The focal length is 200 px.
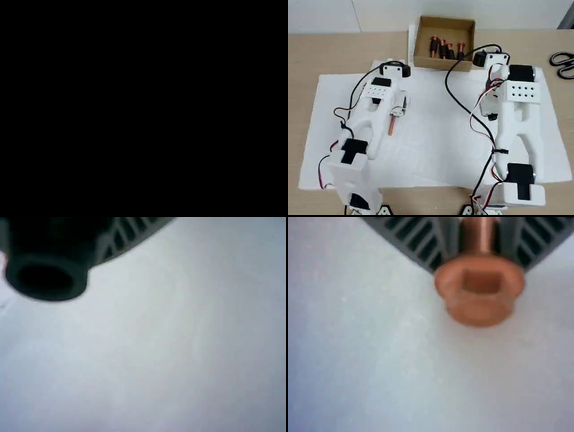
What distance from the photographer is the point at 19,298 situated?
218mm
